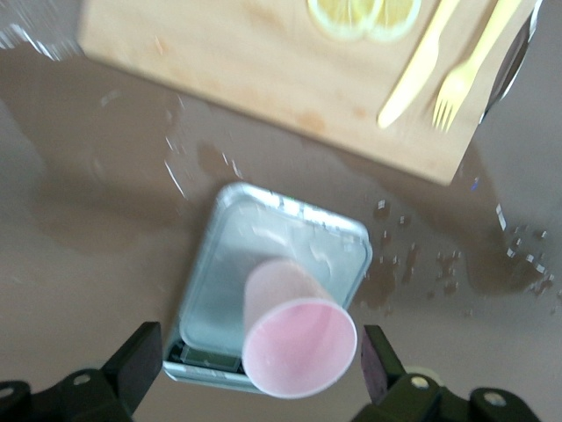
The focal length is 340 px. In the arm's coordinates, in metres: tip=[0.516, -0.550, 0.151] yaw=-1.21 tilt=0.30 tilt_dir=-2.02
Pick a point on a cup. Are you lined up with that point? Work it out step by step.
Cup: pixel (285, 367)
Where the gripper would land: (239, 247)
Error right in the picture ≈ 0.023 m
Error up in the picture ≈ -0.071 m
Picture right, in the arm's axes = (cos(yaw), sin(yaw)) = (cos(-1.21), sin(-1.21)) = (0.353, -0.936)
Picture up, in the arm's axes = (-sin(yaw), cos(yaw)) = (0.936, 0.353)
Move = error right · picture right + error up · picture up = 0.023 · (0.353, -0.936) + (-0.071) · (0.936, 0.353) = (-0.058, -0.047) m
Goal = tip + move = (0.516, -0.550) + (-0.058, -0.047) = (0.458, -0.597) m
Length of the move = √((-0.058)² + (-0.047)²) = 0.075 m
Lined up (within 0.02 m)? 0.075 ≥ 0.02, so no
